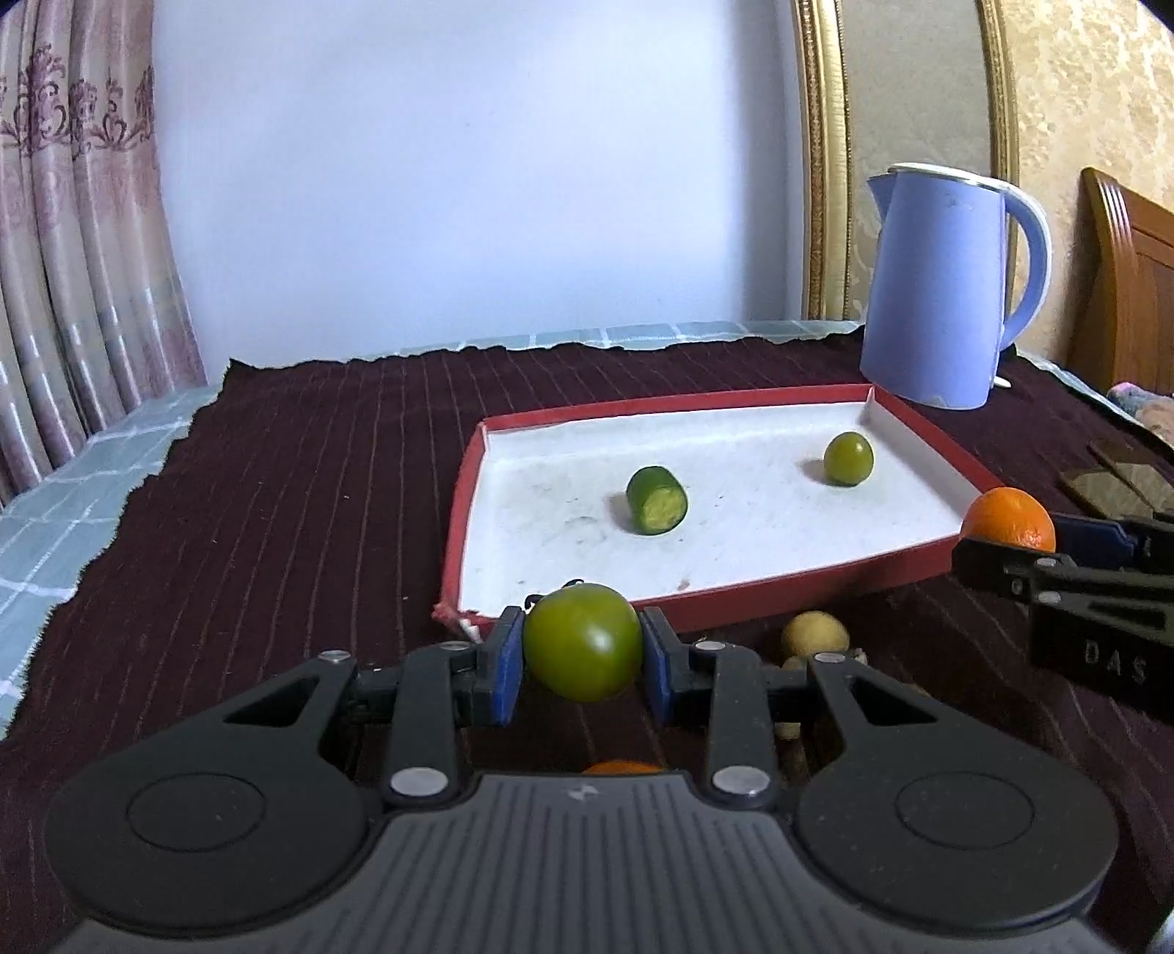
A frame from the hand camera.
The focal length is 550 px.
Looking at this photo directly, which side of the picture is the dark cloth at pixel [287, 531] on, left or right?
left

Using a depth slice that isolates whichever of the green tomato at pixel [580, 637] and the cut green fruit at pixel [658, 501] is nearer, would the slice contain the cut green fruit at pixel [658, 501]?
no

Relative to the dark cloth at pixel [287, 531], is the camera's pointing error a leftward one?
no

